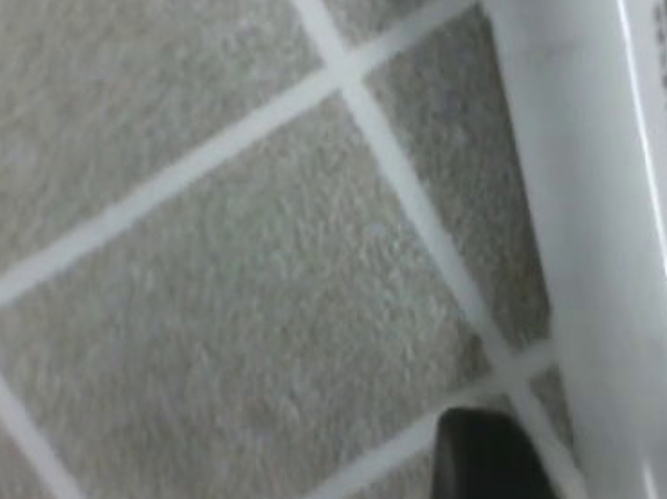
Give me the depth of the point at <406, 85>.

Roughly 0.115 meters

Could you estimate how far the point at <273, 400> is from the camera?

Roughly 0.119 meters

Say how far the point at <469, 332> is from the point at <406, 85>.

Roughly 0.028 meters

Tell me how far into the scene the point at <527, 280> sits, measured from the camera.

Roughly 0.123 meters

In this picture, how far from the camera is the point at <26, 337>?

Roughly 0.111 meters

